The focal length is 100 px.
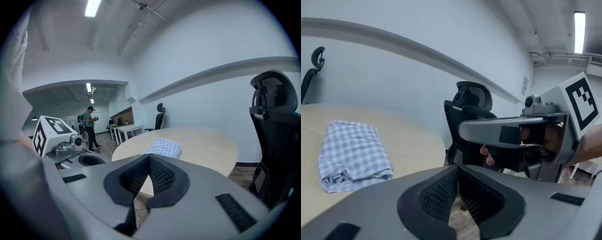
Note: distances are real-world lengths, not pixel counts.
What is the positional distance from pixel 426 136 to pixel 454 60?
119.4 centimetres

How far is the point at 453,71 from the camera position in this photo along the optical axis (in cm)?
145.6

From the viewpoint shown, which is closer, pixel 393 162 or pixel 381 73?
pixel 393 162

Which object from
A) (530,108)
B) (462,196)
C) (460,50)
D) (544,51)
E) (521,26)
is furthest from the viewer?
(544,51)

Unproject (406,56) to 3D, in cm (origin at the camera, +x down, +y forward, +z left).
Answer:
(-75.2, 106.3, 53.7)

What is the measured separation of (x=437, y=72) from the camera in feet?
4.374

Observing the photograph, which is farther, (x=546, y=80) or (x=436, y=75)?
(x=546, y=80)

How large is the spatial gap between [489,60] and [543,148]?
195.0 centimetres

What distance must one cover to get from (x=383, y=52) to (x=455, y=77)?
3.320ft

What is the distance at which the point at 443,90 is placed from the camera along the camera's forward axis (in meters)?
1.465

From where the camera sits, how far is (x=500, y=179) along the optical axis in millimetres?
71

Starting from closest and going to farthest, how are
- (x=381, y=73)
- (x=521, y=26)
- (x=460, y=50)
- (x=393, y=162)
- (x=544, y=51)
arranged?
(x=393, y=162)
(x=381, y=73)
(x=460, y=50)
(x=521, y=26)
(x=544, y=51)

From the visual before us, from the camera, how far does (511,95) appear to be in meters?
2.431

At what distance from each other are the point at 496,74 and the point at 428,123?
5.143 ft

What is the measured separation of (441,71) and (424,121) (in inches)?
28.82

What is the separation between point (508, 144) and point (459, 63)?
4.894 feet

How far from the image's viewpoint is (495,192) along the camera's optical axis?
0.060 metres

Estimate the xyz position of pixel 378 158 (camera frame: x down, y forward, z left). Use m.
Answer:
(0.095, 0.221, 0.178)

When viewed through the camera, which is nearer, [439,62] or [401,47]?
[401,47]

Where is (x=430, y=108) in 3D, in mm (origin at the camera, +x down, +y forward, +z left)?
(-163, 1444, 291)

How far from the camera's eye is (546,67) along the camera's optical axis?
258.8 centimetres

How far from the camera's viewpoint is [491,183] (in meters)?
0.069

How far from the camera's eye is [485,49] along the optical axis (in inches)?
58.67
